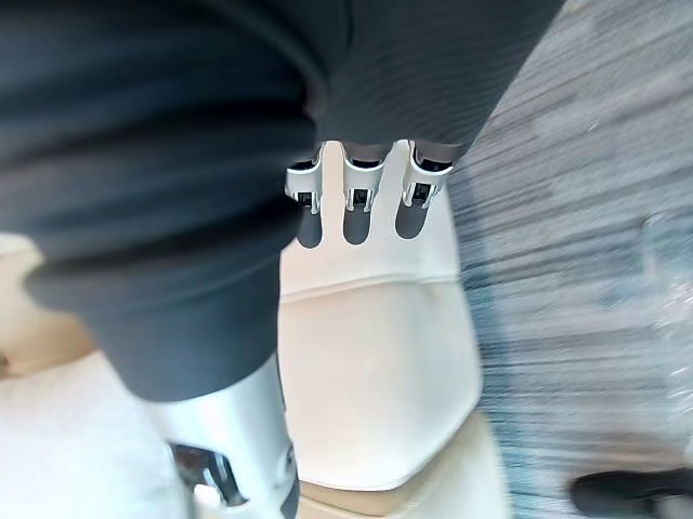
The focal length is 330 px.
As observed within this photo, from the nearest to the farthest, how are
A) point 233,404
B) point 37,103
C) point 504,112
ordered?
point 37,103
point 233,404
point 504,112

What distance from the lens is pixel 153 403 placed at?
2.57 inches

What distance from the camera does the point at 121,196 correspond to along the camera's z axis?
0.154 ft

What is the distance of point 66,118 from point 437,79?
6.3cm

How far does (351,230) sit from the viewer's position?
0.637 ft

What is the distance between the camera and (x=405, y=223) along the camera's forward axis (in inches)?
7.08

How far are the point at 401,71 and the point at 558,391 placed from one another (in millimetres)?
625

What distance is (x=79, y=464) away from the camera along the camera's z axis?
0.391 meters

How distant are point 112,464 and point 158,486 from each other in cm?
6.2

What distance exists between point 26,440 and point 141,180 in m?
0.540

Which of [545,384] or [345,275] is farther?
[545,384]

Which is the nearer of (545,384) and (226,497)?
(226,497)

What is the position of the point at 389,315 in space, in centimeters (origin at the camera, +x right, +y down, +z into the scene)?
(6.0, 4.9, 38.2)

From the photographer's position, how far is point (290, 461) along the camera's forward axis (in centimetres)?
8.1

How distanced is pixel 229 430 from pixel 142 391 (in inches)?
0.74

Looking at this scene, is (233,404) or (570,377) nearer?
(233,404)

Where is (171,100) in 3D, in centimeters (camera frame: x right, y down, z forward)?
(-2.2, -2.3, 4.3)

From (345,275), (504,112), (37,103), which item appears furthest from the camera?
(504,112)

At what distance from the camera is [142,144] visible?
0.044 m

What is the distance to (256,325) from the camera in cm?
6.5

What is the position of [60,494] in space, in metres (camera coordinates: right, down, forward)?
(-0.330, 0.263, 0.380)

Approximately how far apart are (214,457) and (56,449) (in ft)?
1.588

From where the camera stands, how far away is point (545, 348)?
53.5 centimetres
